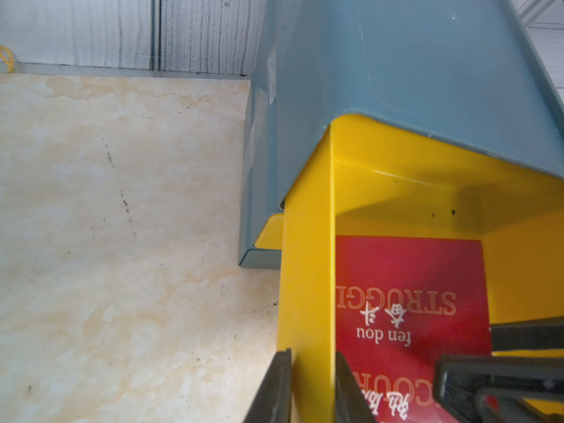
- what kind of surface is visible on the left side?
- It's a smooth beige surface with a mottled, marble-like pattern.
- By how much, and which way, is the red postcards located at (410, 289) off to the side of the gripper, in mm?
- 61 millimeters to the right
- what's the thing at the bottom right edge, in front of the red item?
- a black gripper finger
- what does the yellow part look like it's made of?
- probably plastic or painted metal
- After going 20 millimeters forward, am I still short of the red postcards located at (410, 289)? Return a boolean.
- true
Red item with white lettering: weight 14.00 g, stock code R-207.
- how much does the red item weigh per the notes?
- The red item weighs 14.00 g.
